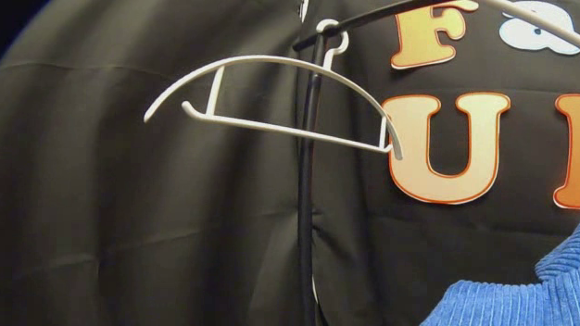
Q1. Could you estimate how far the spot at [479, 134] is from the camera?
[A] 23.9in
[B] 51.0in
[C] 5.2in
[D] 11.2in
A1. [A] 23.9in

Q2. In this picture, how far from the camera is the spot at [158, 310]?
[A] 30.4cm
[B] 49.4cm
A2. [B] 49.4cm

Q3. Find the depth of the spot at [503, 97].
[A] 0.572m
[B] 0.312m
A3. [A] 0.572m

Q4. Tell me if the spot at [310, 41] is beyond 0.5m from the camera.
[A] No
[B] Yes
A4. [A] No

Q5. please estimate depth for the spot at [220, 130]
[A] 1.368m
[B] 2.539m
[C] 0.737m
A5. [C] 0.737m

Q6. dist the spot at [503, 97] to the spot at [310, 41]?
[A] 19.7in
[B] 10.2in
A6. [A] 19.7in

